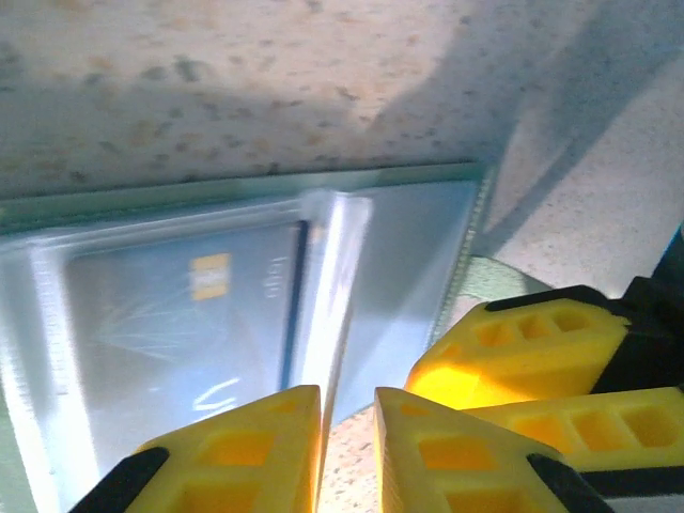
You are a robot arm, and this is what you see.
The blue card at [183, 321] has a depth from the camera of 3.6 inches.
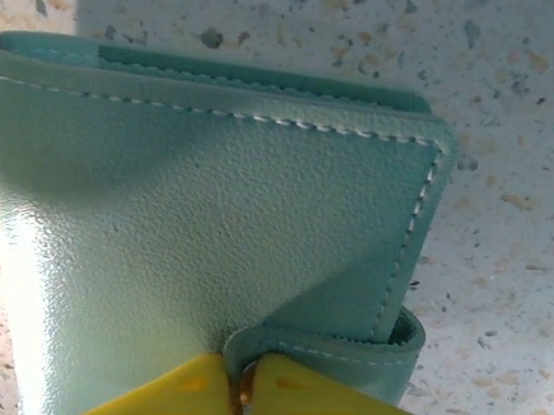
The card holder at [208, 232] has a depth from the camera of 3.1 inches.
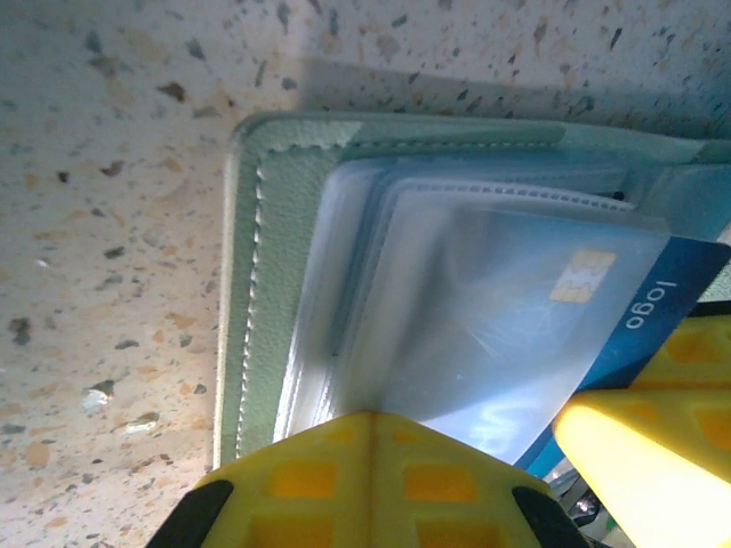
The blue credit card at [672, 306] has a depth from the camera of 3.3 inches.
